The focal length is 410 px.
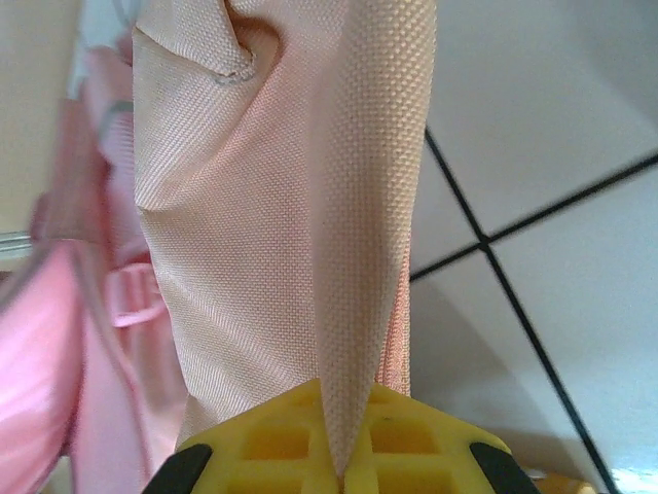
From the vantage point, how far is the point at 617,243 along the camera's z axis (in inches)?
4.91

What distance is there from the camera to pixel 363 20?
0.069 meters

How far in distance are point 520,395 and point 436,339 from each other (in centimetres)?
4.0

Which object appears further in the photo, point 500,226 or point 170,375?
point 170,375

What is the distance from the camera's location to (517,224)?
5.77 inches

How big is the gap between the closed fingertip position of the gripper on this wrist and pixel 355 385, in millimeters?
24

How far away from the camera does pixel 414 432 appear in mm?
70

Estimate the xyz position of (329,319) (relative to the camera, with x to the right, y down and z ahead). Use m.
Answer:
(0.000, 0.012, 0.073)

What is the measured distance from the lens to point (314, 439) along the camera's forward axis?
66 mm

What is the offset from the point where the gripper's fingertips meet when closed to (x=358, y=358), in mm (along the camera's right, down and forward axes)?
(3, -15, -21)

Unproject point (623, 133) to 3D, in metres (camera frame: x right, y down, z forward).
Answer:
(0.087, -0.035, 0.119)

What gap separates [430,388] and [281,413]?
132 millimetres

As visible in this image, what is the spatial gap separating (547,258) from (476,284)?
3.0 cm

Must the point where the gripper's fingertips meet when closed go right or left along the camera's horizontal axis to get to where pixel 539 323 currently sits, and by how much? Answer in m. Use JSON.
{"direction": "right", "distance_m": 0.075}

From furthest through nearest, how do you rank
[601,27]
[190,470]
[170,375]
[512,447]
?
[170,375]
[512,447]
[601,27]
[190,470]

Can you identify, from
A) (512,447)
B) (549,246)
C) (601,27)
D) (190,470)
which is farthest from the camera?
(512,447)

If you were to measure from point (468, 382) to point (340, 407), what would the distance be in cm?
11.8

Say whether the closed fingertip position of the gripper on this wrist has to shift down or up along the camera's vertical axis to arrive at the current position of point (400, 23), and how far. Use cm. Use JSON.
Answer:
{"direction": "up", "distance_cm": 7.2}

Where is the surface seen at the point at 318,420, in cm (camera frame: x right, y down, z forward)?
(-0.2, 3.0, 7.1)

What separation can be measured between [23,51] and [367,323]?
561mm

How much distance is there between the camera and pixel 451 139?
0.158 metres

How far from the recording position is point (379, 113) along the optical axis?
0.224 feet

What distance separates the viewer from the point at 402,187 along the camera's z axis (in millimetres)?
70

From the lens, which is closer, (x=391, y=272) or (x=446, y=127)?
(x=391, y=272)

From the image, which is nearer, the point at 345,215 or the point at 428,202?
the point at 345,215

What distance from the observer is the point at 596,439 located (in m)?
0.139

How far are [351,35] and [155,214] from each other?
118mm
